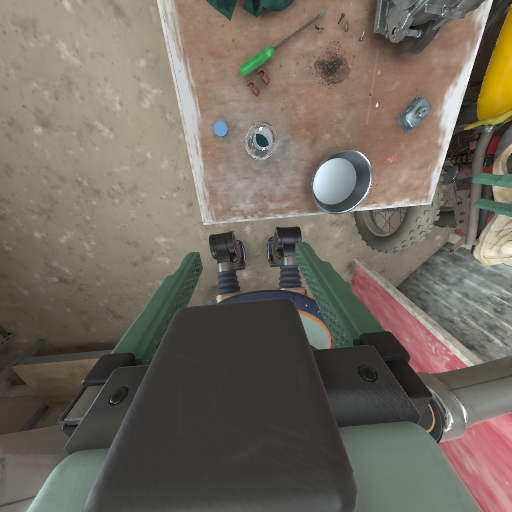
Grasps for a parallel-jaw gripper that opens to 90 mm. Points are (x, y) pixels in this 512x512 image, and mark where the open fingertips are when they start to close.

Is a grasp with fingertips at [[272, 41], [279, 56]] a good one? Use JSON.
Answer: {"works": true}

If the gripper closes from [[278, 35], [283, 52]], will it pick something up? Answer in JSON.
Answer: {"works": true}

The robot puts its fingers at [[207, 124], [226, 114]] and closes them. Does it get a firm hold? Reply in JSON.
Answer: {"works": false, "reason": "slips"}

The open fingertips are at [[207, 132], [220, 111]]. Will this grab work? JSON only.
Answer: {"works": false, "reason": "slips"}

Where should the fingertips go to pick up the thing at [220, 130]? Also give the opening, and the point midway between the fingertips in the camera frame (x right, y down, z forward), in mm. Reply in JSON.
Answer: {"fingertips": [[213, 138], [229, 119]], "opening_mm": 57, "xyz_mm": [-85, -310, 478]}

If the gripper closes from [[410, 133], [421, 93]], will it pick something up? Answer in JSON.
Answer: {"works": true}

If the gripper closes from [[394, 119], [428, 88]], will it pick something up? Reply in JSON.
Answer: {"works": false, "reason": "slips"}

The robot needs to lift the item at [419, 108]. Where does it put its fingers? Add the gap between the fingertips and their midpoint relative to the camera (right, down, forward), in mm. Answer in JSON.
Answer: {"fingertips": [[408, 102], [421, 123]], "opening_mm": 64, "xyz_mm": [383, -344, 471]}

